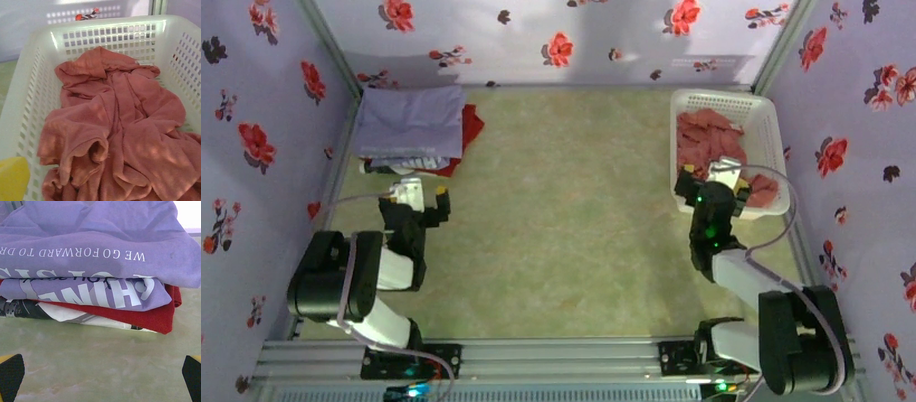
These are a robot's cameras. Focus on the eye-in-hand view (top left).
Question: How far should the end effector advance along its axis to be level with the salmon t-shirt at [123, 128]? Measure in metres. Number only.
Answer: 0.130

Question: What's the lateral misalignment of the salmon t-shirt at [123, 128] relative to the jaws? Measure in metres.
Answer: right: 0.003

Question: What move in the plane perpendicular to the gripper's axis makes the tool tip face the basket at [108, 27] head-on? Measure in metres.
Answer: left: 0.022; up: 0.029

